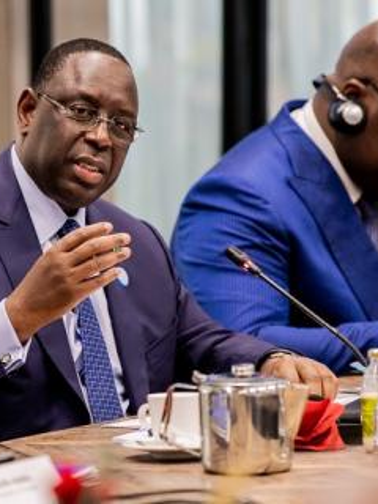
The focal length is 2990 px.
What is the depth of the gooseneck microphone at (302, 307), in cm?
528.1
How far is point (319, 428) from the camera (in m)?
4.56
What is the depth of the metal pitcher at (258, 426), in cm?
407.0
